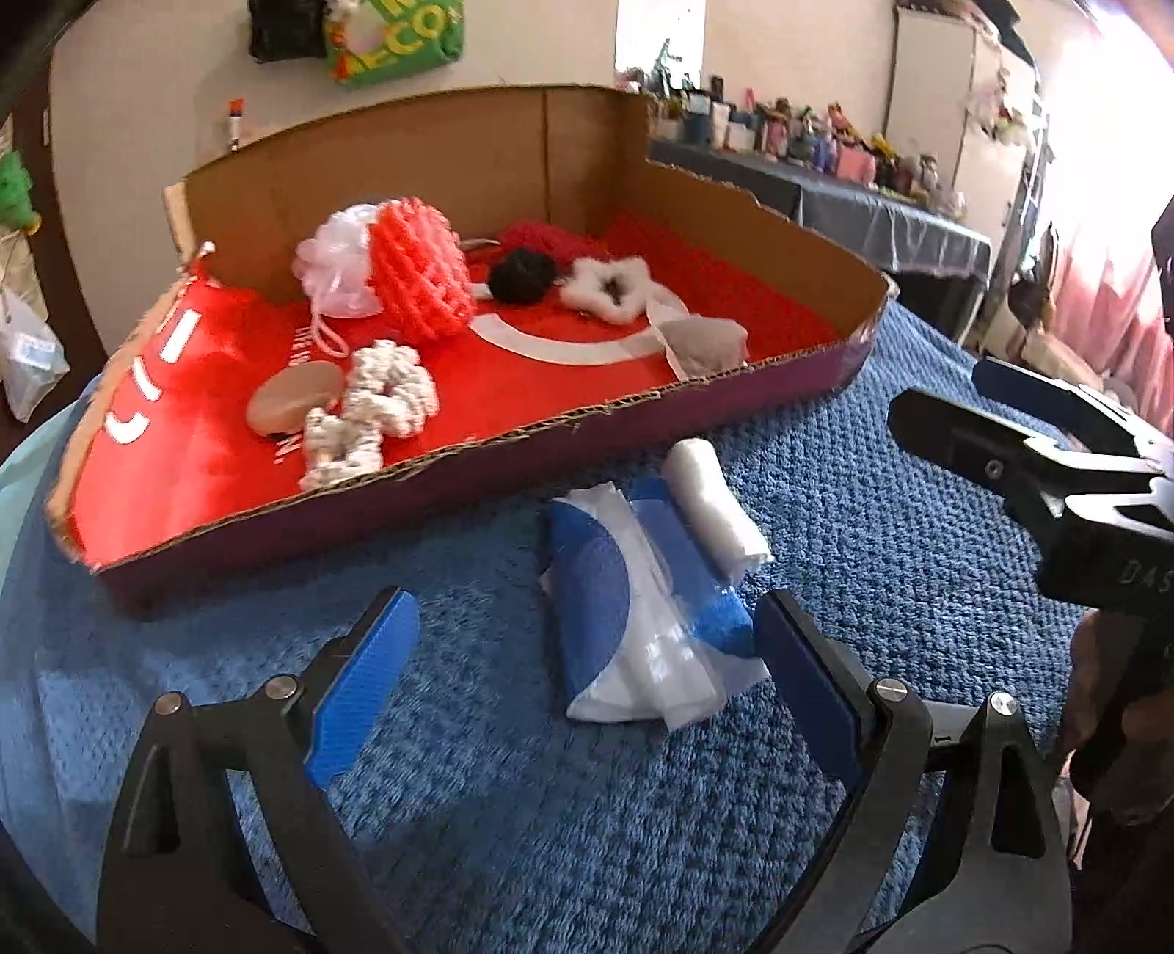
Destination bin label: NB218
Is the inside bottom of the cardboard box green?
No, the inside bottom of the box is red.
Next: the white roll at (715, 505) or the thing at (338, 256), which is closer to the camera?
The white roll
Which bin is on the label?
Bin NB218
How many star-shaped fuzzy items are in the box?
Just one
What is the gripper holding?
The gripper in front is open and isn't holding anything.
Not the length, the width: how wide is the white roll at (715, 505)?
1.7 cm
